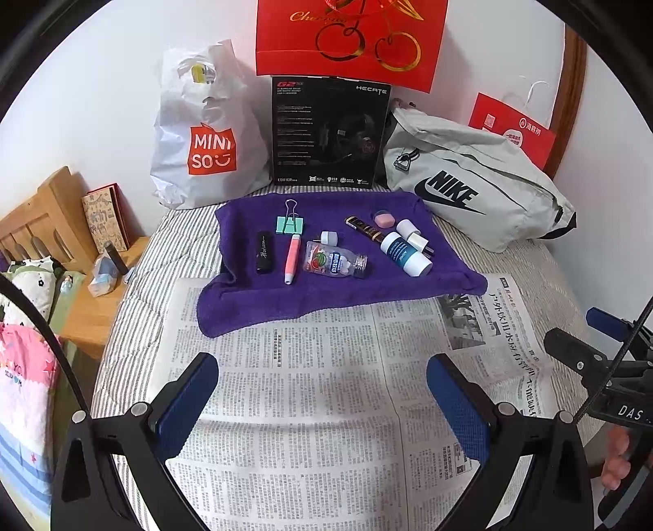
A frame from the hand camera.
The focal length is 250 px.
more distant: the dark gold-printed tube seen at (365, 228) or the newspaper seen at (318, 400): the dark gold-printed tube
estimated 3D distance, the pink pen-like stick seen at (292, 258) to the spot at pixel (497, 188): 0.37 m
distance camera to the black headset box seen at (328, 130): 0.40 m
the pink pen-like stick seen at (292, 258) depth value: 0.33 m
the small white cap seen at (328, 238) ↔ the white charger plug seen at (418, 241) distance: 0.14 m
